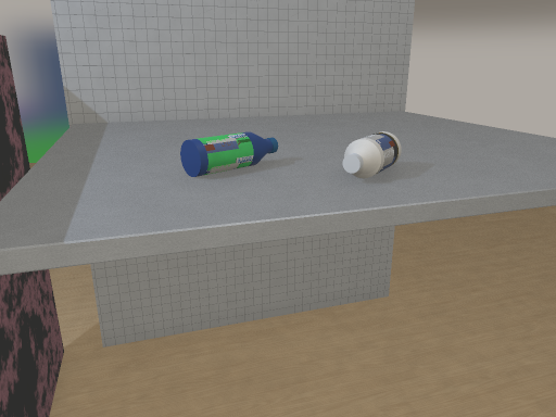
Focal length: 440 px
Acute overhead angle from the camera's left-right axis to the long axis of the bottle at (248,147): 43°
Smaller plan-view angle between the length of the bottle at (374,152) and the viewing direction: 33°
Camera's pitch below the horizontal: 18°
